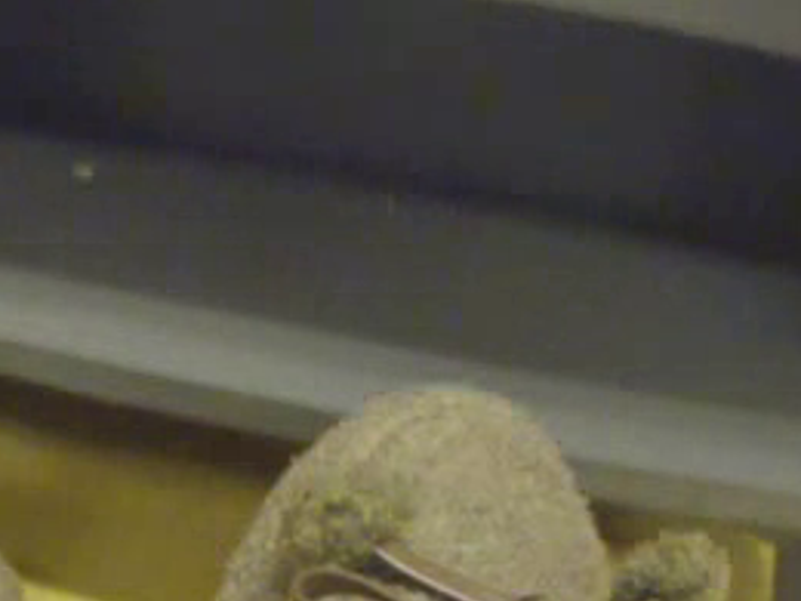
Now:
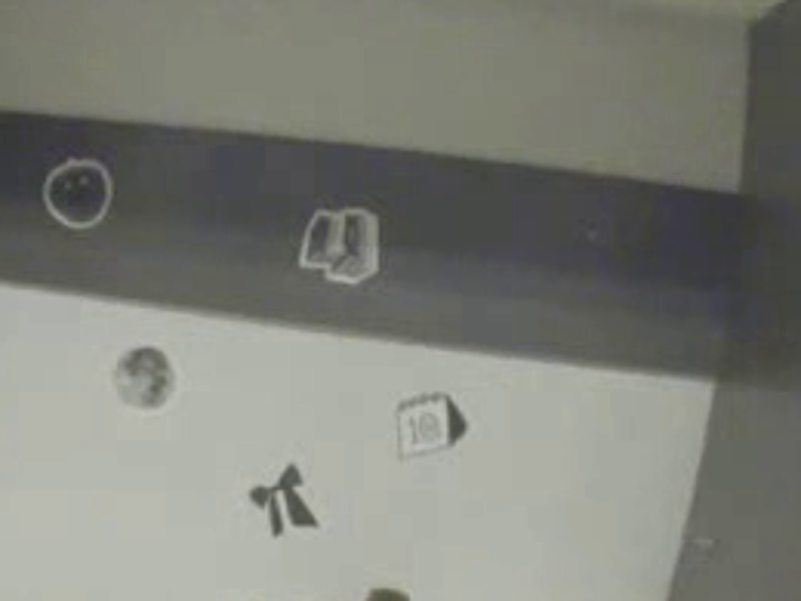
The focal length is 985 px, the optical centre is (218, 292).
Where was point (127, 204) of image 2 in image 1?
out of view
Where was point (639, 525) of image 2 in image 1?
out of view
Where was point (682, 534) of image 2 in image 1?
out of view
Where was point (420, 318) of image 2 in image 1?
out of view
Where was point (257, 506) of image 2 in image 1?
out of view
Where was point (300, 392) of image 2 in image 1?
out of view
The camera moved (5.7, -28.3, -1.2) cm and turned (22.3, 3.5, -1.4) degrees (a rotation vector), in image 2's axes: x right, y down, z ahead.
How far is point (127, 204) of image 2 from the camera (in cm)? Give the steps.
In image 1: out of view, so can't triangulate
Depth ≈ 58.4 cm
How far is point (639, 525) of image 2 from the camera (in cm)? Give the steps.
In image 1: out of view, so can't triangulate
Depth ≈ 51.2 cm
